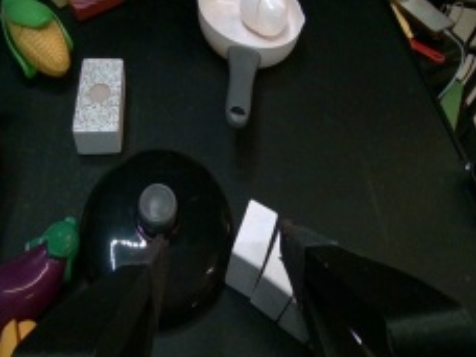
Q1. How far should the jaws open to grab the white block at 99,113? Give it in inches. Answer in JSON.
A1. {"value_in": 1.5}

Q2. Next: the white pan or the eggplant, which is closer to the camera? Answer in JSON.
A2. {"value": "eggplant"}

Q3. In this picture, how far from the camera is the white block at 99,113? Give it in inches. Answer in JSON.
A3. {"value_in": 10.6}

